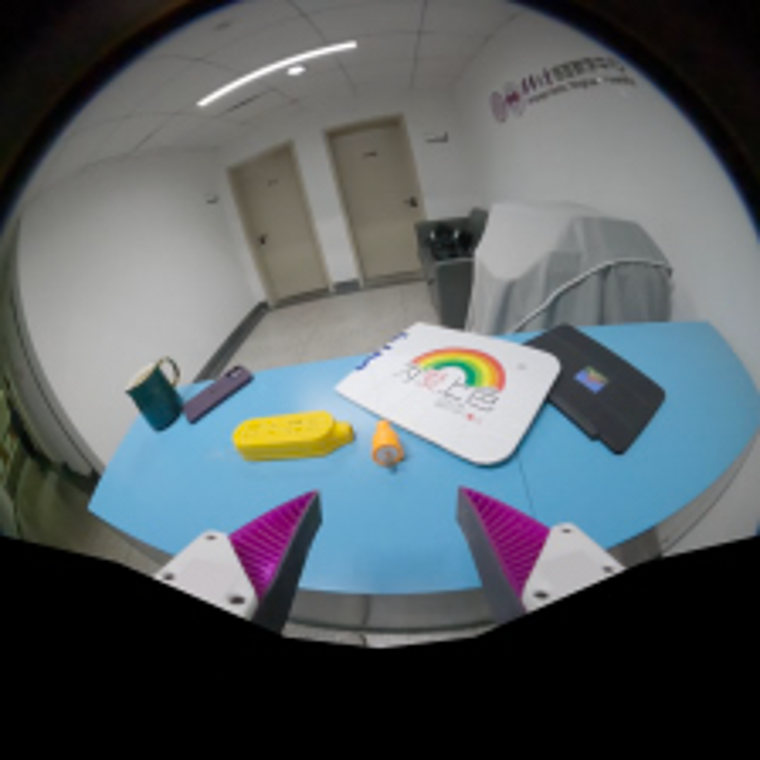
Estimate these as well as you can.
in camera coordinates (x right, y up, z backward), what is the position of the yellow power strip? use inches. Answer: (-4.5, -2.8, -14.1)
in camera coordinates (x right, y up, z backward), what is the position of the small yellow-orange charger? use inches. Answer: (0.5, -2.9, -12.6)
